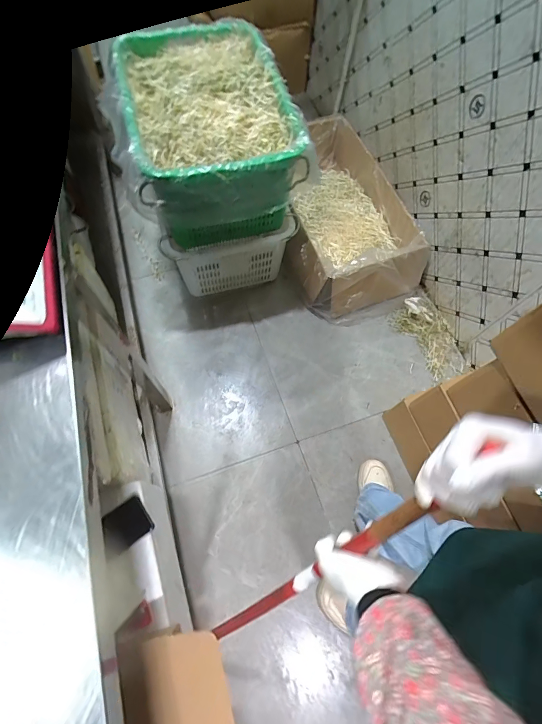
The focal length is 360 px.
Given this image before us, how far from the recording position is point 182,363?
1.274 m

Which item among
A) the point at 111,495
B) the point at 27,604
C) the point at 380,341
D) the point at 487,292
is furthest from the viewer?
the point at 380,341

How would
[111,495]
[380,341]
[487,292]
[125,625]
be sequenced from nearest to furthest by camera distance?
[125,625], [111,495], [487,292], [380,341]

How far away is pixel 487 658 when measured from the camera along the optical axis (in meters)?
0.383

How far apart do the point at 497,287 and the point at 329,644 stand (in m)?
1.185

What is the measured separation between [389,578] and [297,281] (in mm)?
1128

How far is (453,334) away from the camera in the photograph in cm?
140.4

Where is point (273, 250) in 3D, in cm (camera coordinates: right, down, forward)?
(0.7, -37.6, 120.6)

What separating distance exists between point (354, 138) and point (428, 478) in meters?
1.499

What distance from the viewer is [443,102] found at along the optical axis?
1102mm

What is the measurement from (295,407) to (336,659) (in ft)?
2.361

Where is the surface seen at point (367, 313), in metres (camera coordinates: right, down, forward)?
(0.372, -0.186, 1.376)

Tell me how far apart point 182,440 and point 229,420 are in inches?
6.63

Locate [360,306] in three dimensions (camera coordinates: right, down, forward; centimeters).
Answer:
(33.7, -20.8, 134.1)

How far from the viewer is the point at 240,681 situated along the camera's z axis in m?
0.950

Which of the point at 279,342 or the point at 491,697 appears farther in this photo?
the point at 279,342

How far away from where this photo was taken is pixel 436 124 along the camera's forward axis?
45.22 inches

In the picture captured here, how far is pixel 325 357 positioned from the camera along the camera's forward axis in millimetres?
1322

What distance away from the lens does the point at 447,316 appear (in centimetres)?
140.4

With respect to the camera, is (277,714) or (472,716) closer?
(472,716)

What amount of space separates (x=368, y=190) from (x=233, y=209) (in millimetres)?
802

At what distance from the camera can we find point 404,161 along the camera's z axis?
53.26 inches

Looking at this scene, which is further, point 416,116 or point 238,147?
point 416,116
